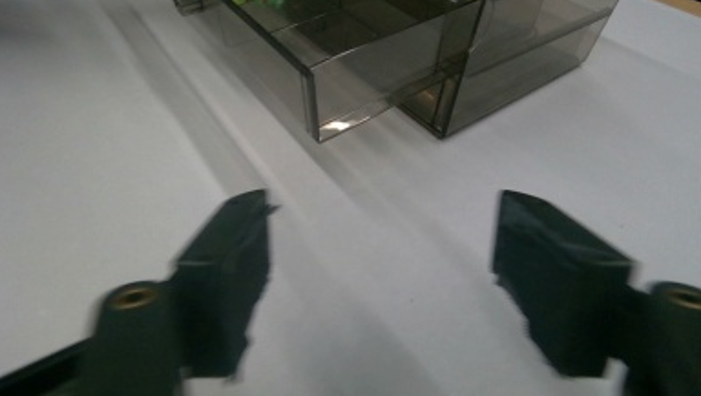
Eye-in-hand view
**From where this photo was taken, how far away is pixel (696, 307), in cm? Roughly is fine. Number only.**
6

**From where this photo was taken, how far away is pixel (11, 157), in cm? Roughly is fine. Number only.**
18

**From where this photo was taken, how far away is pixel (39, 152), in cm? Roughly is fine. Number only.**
18

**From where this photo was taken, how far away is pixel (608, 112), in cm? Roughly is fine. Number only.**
22

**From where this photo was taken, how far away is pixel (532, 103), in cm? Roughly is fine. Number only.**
22

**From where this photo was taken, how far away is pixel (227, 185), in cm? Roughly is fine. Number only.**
17

